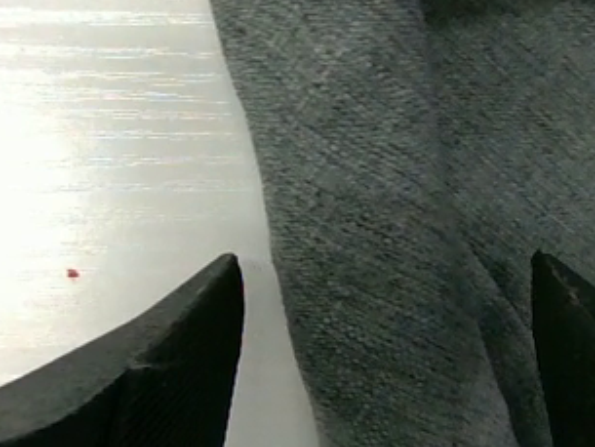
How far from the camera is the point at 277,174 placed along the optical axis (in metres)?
0.154

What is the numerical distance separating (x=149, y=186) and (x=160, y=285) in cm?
2.1

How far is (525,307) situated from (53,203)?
4.17 inches

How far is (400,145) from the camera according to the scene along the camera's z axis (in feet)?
0.491

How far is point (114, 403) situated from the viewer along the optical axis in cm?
9.0

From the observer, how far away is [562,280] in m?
0.130

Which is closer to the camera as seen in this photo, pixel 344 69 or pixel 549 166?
pixel 344 69

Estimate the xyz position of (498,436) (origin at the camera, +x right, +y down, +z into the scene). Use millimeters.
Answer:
(44, 47, 168)

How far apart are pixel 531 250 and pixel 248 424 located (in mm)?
75

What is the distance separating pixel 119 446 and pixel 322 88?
79 millimetres

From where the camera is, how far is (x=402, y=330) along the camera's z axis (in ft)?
0.512

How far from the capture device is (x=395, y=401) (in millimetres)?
159

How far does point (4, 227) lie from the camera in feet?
0.519

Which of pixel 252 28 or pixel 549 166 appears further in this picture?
pixel 549 166

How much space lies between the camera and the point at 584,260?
17.3cm

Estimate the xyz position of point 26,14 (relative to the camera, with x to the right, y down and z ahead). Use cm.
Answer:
(-5.2, -4.0, 14.9)

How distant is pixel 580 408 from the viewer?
0.372 feet

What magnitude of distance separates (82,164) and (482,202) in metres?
0.086

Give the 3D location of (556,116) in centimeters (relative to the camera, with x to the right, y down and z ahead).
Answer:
(5.9, -2.5, 16.7)
